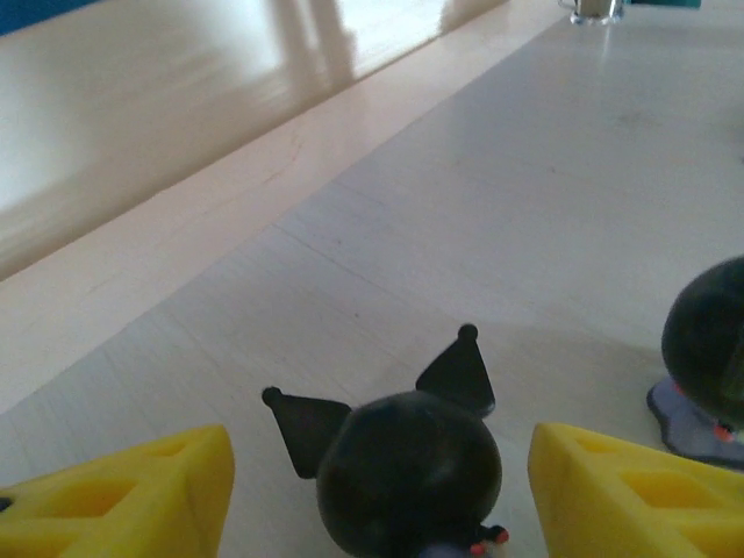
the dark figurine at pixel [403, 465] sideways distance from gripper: right by 4 millimetres
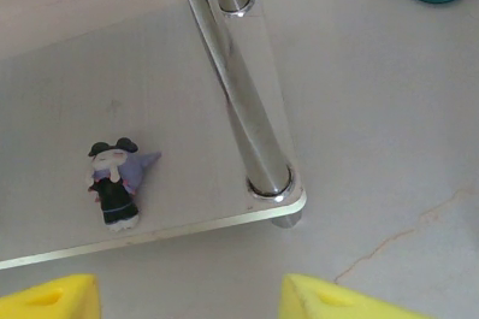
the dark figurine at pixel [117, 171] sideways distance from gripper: left by 45 millimetres
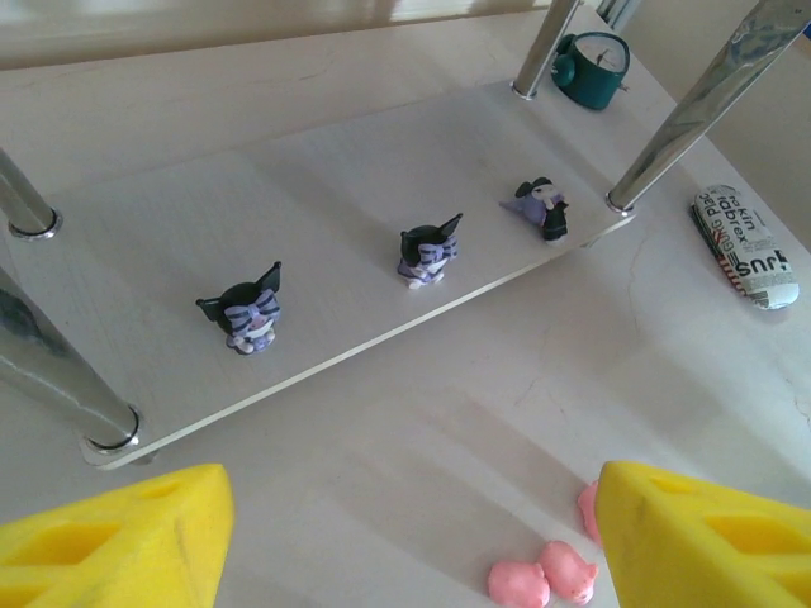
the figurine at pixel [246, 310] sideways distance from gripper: left by 95 millimetres
